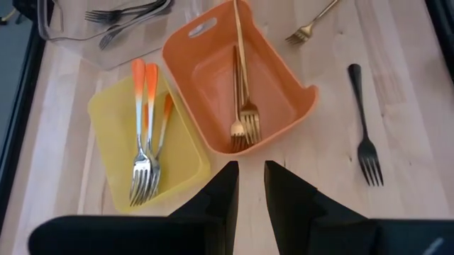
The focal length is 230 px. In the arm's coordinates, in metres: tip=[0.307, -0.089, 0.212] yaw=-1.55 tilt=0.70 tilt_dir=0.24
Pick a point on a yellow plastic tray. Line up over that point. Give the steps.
Yellow plastic tray: pixel (106, 134)
Spot straight below the gripper: (267, 194)
Error right in the image ≈ -0.233 m
Error up in the image ≈ 0.088 m
Image right, in the arm's axes = (cos(yaw), sin(yaw)) = (cos(-1.55), sin(-1.55)) = (0.021, -1.000)
Image up, in the arm's axes = (-sin(yaw), cos(yaw)) = (1.000, 0.021)
Move = error right · image right + error up · image up = -0.233 · (0.021, -1.000) + 0.088 · (1.000, 0.021) = (0.083, 0.235) m
Target = tip + move = (0.307, -0.089) + (0.083, 0.235) = (0.390, 0.146) m
Distance to move = √(0.083² + 0.235²) = 0.249 m
Lined up before the move (within 0.02 m)? 0.249 ≥ 0.02, so no
